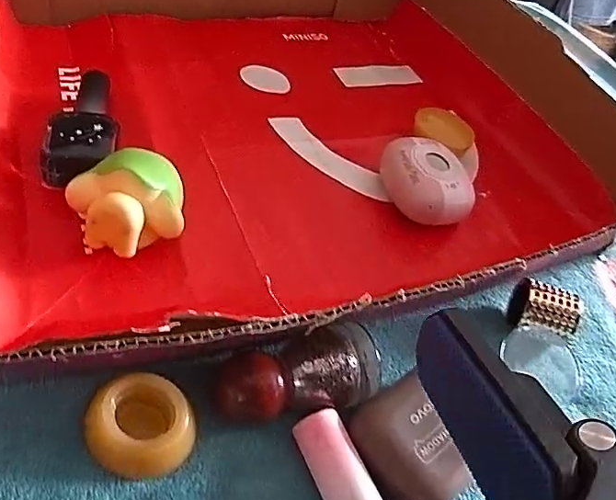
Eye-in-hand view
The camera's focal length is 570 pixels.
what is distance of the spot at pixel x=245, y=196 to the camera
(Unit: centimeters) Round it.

It's roughly 26 centimeters from the lens.

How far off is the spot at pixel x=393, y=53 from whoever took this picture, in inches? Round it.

Maybe 16 inches.

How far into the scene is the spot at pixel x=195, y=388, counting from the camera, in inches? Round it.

Close to 8 inches.

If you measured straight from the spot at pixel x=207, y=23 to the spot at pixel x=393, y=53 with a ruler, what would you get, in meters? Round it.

About 0.14 meters apart.

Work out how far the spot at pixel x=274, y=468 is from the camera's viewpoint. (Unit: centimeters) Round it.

About 18 centimeters from the camera.

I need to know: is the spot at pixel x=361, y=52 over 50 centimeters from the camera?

No.

